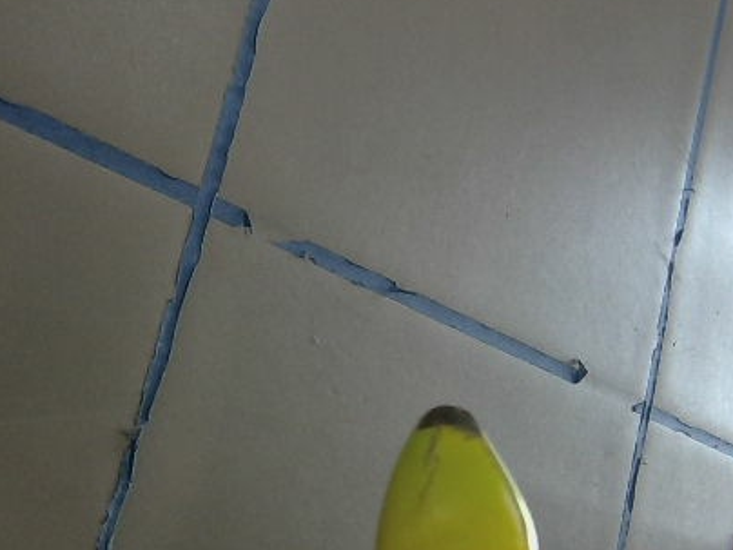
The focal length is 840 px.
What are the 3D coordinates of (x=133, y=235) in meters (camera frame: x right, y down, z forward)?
(-0.099, -0.017, 0.354)

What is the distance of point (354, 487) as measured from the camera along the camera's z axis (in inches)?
17.07

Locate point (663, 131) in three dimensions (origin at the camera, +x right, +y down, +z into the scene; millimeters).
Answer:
(217, -104, 645)

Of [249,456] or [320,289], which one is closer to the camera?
[249,456]

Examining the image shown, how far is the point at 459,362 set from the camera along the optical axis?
49.0 cm

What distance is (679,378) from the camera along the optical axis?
0.66 meters

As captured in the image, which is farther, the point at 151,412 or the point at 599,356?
the point at 599,356

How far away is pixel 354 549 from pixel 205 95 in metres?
0.24

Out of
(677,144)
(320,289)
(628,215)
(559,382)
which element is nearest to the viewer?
(320,289)

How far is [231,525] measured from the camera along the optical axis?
381 mm

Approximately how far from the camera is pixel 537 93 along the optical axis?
1.789 ft

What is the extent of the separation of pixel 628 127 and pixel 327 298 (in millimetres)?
298

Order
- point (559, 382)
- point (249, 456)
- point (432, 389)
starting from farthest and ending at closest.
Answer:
1. point (559, 382)
2. point (432, 389)
3. point (249, 456)

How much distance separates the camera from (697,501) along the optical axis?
67.0cm

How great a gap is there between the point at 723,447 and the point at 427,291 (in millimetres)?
368

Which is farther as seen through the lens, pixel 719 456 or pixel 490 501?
pixel 719 456

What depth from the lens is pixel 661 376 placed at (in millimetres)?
638

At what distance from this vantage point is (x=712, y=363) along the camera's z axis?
0.69 meters

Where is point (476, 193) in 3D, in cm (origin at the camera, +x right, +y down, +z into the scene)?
(6.4, -4.7, 50.3)

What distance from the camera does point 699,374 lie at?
0.68 metres

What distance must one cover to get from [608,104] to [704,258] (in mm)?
168

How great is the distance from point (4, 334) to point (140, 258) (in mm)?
66

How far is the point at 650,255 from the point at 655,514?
0.19 m
